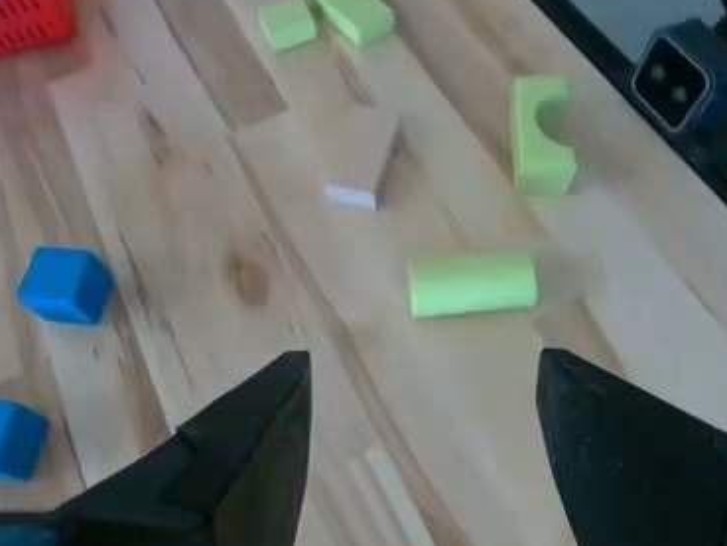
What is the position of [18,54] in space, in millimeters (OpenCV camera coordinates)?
(-238, -151, 441)

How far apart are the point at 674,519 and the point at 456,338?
0.840 ft

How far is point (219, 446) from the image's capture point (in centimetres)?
7.1

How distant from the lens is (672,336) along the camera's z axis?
0.32 meters

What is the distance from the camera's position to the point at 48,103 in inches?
16.44

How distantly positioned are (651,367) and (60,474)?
28.9cm

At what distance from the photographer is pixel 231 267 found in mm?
350

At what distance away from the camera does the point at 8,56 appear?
441 millimetres

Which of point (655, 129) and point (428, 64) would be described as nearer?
point (655, 129)

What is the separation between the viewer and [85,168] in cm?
39.0

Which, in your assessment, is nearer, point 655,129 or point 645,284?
point 645,284

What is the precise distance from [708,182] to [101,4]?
1.383ft

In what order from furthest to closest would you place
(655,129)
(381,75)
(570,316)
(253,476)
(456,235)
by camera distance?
(381,75) > (655,129) > (456,235) > (570,316) > (253,476)

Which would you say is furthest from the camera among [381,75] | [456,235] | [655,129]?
[381,75]

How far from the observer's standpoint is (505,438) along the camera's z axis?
0.975ft

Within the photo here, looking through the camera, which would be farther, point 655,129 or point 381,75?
point 381,75

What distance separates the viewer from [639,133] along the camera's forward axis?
37.5 centimetres

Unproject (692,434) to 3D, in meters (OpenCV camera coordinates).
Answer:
(0.038, 0.019, 0.073)

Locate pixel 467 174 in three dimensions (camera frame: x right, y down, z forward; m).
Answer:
(0.061, -0.057, 0.368)

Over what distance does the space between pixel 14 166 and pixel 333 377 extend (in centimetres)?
24.4

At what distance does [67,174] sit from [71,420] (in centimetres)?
15.5

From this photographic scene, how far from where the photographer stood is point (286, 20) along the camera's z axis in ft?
1.38

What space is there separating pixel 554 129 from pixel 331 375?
0.19 m
